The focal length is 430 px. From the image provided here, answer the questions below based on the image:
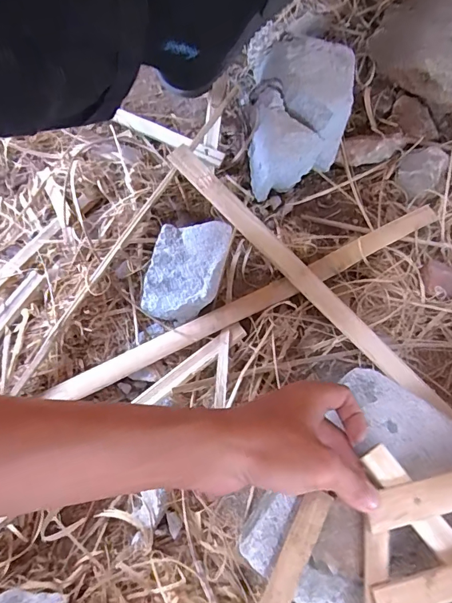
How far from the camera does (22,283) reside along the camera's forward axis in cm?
45.7

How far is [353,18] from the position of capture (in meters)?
0.595

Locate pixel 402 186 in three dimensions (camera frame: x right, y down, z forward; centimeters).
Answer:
(22.1, -14.4, 53.4)

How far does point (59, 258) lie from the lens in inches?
18.75

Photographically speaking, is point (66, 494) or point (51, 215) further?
point (51, 215)

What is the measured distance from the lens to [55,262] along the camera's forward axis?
1.563 ft

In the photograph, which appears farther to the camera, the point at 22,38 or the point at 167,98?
the point at 167,98

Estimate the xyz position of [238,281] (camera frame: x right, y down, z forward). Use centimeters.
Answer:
(1.4, -2.4, 49.6)

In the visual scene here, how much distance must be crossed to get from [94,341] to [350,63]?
457mm

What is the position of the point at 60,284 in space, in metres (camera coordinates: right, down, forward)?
(-0.181, -0.019, 0.466)

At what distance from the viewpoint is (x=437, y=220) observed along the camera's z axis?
0.509 meters

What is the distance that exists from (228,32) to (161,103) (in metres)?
0.148

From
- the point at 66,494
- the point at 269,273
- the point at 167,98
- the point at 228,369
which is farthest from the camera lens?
the point at 167,98

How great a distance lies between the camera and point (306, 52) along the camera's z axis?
51.9 cm

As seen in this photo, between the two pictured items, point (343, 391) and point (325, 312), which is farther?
point (325, 312)

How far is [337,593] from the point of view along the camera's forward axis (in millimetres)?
326

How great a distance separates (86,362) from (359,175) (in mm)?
401

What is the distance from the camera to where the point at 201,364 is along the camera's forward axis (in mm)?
453

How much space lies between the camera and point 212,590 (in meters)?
0.392

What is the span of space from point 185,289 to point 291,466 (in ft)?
0.749

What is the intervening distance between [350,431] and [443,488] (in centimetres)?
7.5

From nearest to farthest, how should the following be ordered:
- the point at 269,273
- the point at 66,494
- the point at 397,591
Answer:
the point at 66,494
the point at 397,591
the point at 269,273

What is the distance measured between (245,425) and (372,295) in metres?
0.286
